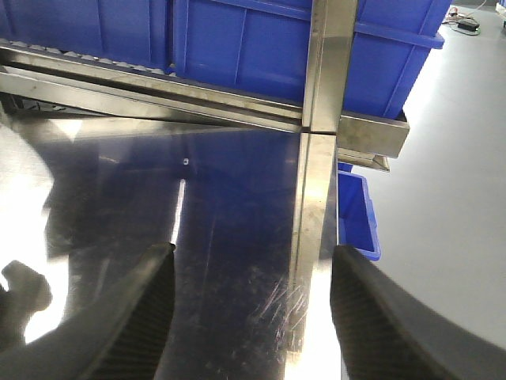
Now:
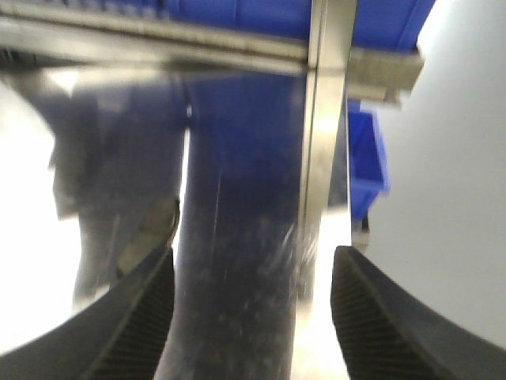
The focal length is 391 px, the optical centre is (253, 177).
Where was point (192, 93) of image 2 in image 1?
[191, 145]
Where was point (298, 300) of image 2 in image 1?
[286, 349]
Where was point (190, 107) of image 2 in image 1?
[187, 158]
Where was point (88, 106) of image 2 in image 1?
[89, 153]
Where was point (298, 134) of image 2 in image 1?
[291, 187]
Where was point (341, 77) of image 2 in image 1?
[333, 136]
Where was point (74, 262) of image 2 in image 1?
[62, 303]
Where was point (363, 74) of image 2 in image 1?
[352, 136]
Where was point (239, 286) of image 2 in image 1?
[228, 334]
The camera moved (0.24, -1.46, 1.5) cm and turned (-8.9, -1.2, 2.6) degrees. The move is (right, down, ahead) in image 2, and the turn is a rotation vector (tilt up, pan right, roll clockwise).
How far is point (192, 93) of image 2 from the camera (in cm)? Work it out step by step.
Same point in image 1: (191, 145)
Lens distortion: small
With the camera's turn undone = (191, 145) rotated by (8.9, 1.2, -2.6) degrees = (195, 86)
Parallax in y = 86 - 93 = -7 px, too small to triangulate
Depth by eye ≈ 61.6 cm
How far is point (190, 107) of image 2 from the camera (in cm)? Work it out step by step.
Same point in image 1: (187, 158)
Lens distortion: small
With the camera's turn undone = (187, 158) rotated by (8.9, 1.2, -2.6) degrees = (192, 99)
Parallax in y = 99 - 107 = -8 px, too small to triangulate
Depth by eye ≈ 58.8 cm
